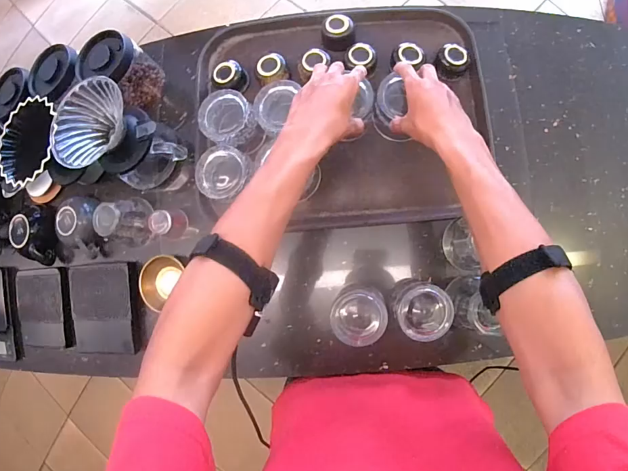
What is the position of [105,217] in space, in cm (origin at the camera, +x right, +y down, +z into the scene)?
(-32.1, -3.1, 58.3)

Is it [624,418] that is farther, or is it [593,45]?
[593,45]

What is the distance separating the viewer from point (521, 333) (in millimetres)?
295

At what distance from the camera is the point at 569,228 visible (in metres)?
0.60

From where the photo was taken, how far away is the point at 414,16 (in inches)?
25.18

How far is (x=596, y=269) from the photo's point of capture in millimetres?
592

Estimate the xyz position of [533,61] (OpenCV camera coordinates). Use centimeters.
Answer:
(38.2, -32.0, 62.5)

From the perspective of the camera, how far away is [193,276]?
32.0 centimetres

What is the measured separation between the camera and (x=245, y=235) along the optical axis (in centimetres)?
35.2

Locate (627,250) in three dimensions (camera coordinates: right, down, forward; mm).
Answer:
(554, 20, 590)

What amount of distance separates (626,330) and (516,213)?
19.37 inches

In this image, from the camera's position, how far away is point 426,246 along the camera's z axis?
2.607 feet

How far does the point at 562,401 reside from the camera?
0.818 feet

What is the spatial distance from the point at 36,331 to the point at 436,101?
2.590 feet

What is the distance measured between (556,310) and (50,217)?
0.83 m

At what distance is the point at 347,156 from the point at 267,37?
0.26 metres

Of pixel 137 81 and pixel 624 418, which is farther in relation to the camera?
pixel 137 81

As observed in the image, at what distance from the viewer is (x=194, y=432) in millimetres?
258

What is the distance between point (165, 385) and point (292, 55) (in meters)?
0.54

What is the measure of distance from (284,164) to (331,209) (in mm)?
257
